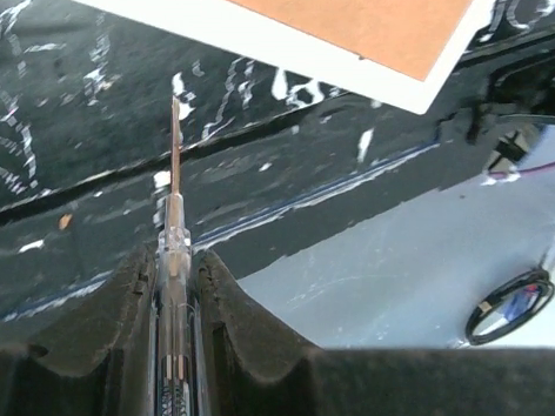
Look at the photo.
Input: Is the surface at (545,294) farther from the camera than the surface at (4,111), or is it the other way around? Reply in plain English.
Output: The surface at (545,294) sits farther back.
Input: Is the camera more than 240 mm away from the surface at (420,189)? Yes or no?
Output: Yes.
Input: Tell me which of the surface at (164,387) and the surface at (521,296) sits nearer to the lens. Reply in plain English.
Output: The surface at (164,387) sits closer.
